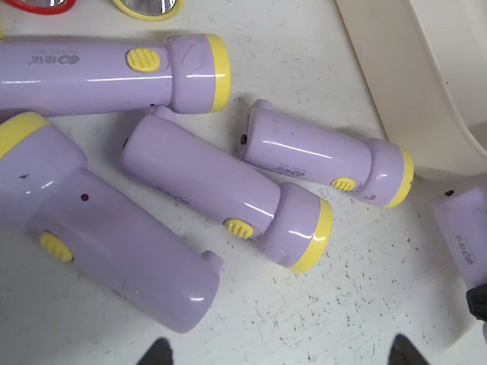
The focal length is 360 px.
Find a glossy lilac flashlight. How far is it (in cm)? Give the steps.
Position in the image: (268, 213)
Opposite edges: (133, 131), (325, 246)
Span in pixels = sqrt((325 - 133)^2 + (246 - 131)^2) = 224 px
Actual span ≈ 11.9 cm
Depth = focal length * actual span / span in pixels = 360 * 11.9 / 224 = 19.1 cm
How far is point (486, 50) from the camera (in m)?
0.437
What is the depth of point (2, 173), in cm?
14.4
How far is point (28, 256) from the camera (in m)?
0.176
